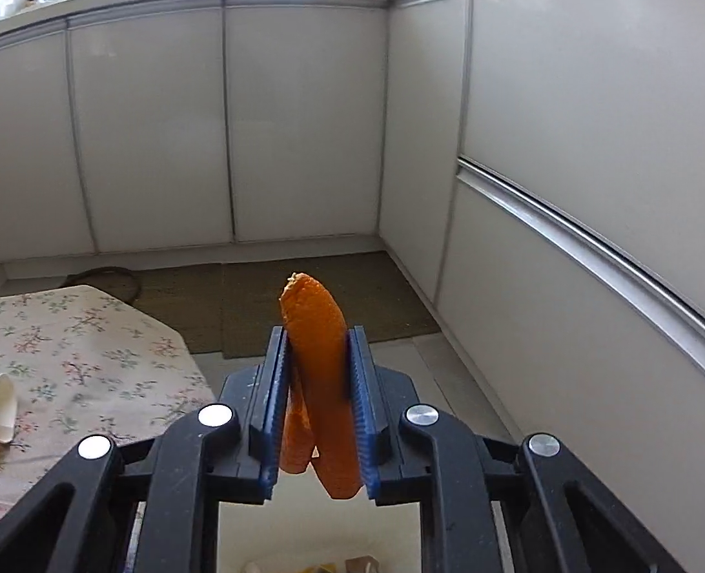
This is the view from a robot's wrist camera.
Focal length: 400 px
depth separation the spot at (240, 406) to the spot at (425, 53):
59.2 centimetres
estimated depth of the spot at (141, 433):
32.2 centimetres
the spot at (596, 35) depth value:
30.4 centimetres
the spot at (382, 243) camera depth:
116.7 centimetres
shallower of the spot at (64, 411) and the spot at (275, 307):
the spot at (64, 411)
